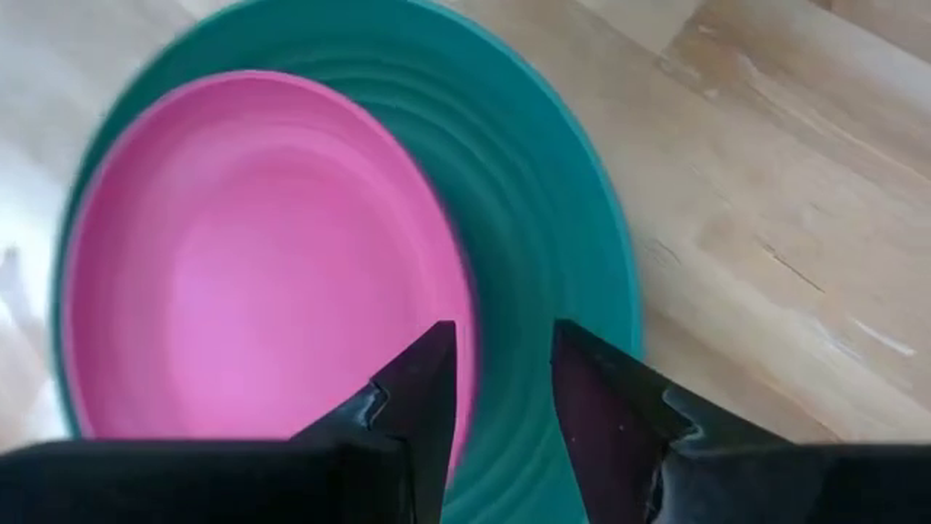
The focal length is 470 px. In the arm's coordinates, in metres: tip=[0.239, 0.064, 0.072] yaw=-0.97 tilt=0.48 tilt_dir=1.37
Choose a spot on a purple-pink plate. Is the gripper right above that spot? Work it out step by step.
Purple-pink plate: pixel (266, 268)
Spot straight below the gripper: (564, 309)
Error right in the image ≈ -0.112 m
Error up in the image ≈ 0.015 m
Image right, in the arm's axes = (cos(yaw), sin(yaw)) = (cos(-0.97), sin(-0.97)) = (0.565, -0.825)
Image up, in the arm's axes = (-sin(yaw), cos(yaw)) = (0.825, 0.565)
Move = error right × image right + error up × image up = -0.112 × (0.565, -0.825) + 0.015 × (0.825, 0.565) = (-0.051, 0.101) m
Goal = tip + move = (0.239, 0.064) + (-0.051, 0.101) = (0.188, 0.165) m
Length of the move = √((-0.051)² + 0.101²) = 0.113 m
Lined up (within 0.02 m)? 0.113 ≥ 0.02, so no
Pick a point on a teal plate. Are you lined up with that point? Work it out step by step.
Teal plate: pixel (489, 131)
Spot straight below the gripper: (564, 309)
Error right in the image ≈ -0.023 m
Error up in the image ≈ 0.065 m
Image right, in the arm's axes = (cos(yaw), sin(yaw)) = (cos(-0.97), sin(-0.97)) = (0.565, -0.825)
Image up, in the arm's axes = (-sin(yaw), cos(yaw)) = (0.825, 0.565)
Move = error right × image right + error up × image up = -0.023 × (0.565, -0.825) + 0.065 × (0.825, 0.565) = (0.041, 0.056) m
Goal = tip + move = (0.239, 0.064) + (0.041, 0.056) = (0.280, 0.120) m
Length of the move = √(0.041² + 0.056²) = 0.069 m
Lined up (within 0.02 m)? 0.069 ≥ 0.02, so no
